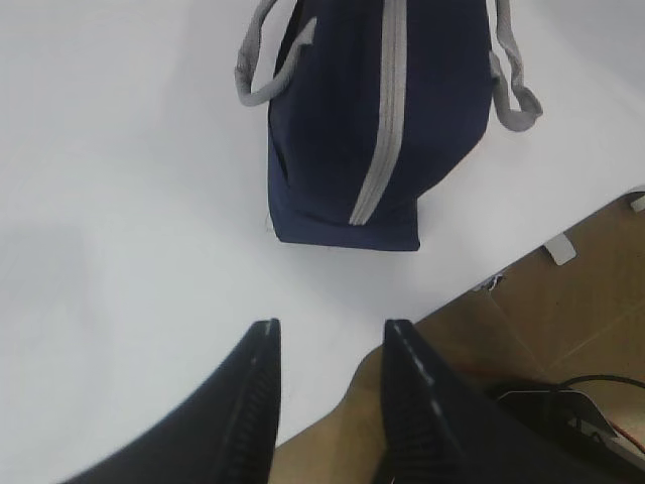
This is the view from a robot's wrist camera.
The depth of point (257,168) is 50.3 cm.
Comparing point (350,240) and point (10,131), the smaller distance from the camera belongs to point (350,240).
In this photo, of point (159,226) and point (137,25), the one closer to the camera is point (159,226).
The photo places point (392,438) at a depth of 10.6 cm.
